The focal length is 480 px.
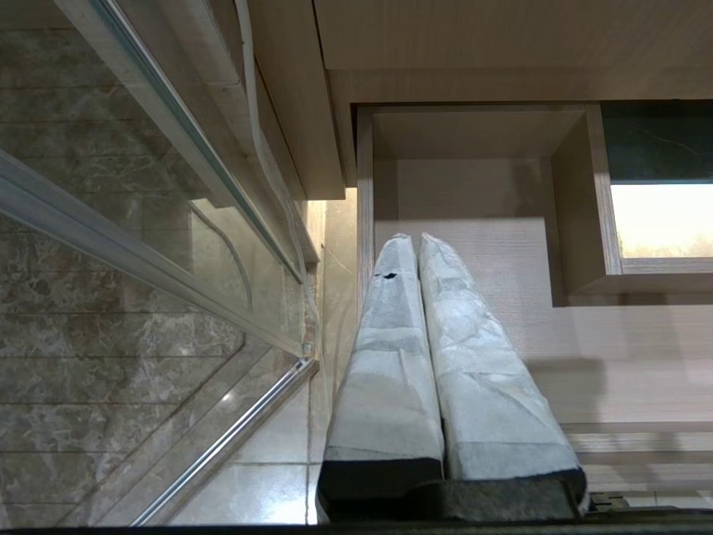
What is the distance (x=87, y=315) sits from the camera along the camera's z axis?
33.75 inches

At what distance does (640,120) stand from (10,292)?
107.9cm

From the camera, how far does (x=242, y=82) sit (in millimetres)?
389

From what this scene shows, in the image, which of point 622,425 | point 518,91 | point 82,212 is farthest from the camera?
point 622,425

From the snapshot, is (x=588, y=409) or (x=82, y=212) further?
(x=588, y=409)

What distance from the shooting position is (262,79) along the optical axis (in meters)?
0.446

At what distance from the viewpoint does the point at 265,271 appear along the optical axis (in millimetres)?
612

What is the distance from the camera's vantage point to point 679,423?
561 mm

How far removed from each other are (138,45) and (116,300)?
2.224 ft

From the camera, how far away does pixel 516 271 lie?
622 millimetres

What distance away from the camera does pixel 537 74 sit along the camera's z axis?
17.84 inches

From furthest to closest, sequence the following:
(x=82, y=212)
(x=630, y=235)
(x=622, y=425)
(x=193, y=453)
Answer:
(x=193, y=453), (x=630, y=235), (x=622, y=425), (x=82, y=212)

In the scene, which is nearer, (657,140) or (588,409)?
(588,409)

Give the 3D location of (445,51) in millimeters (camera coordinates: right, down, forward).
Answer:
(76, -186, 417)

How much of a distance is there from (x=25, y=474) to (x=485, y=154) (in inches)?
34.42

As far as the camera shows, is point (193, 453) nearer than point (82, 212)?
No

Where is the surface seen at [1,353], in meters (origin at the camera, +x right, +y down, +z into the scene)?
(-0.611, 0.148, 0.843)

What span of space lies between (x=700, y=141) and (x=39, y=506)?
1.162 meters

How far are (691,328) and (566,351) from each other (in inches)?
6.55

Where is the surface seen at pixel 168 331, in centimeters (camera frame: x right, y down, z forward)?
(-32.8, 11.2, 84.8)

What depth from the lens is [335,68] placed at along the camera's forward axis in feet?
1.442

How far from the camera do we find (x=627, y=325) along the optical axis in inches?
23.66

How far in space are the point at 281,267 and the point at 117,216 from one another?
1.480ft
